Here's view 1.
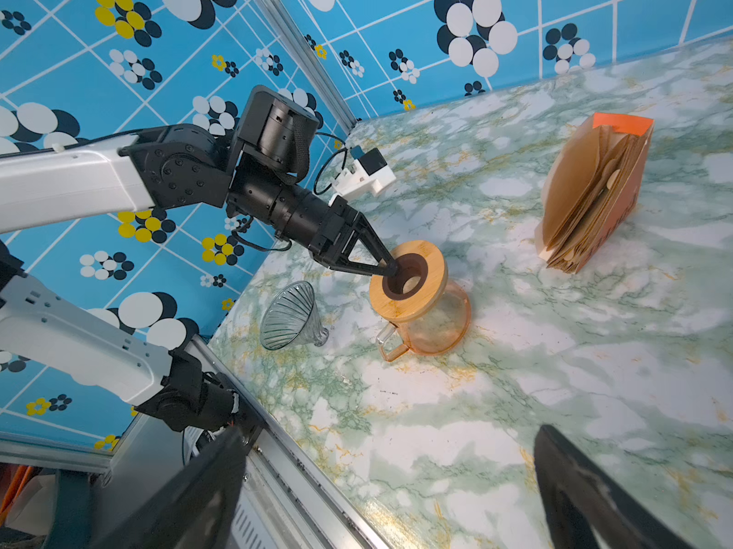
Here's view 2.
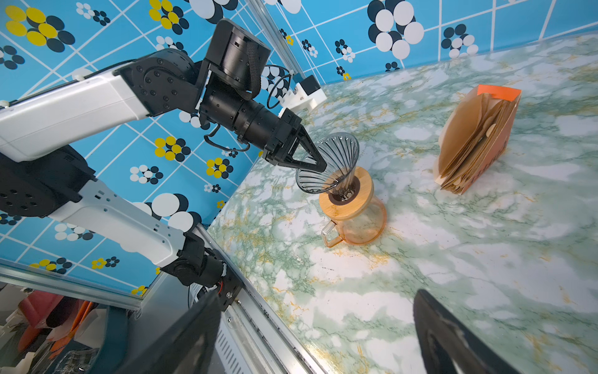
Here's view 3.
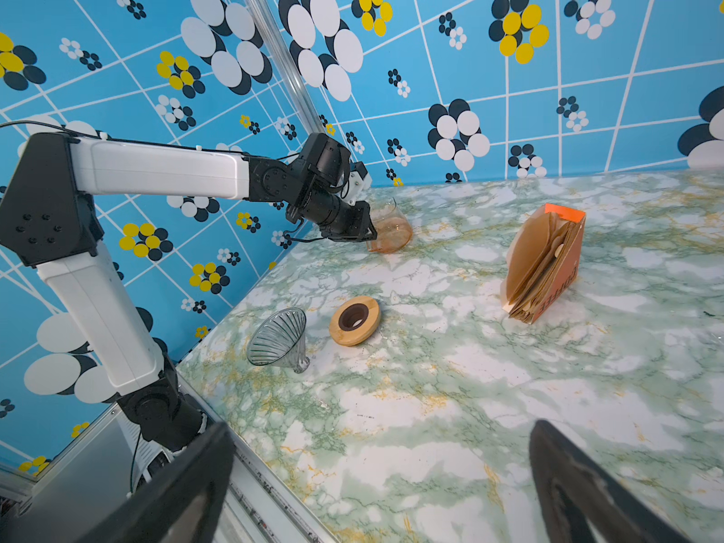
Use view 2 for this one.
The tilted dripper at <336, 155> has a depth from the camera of 347 mm.
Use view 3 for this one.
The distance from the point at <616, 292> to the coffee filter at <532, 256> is 125 mm.
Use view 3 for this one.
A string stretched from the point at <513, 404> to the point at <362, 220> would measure 355 mm.
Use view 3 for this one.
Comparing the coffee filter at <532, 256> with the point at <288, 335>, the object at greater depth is the point at <288, 335>.
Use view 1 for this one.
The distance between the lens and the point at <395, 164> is 686 mm.
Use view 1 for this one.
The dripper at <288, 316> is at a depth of 575 mm.
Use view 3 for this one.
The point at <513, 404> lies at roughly 362 mm from the camera.
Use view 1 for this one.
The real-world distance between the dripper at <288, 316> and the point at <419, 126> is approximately 497 mm.
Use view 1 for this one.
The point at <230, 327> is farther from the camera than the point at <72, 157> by 445 mm.
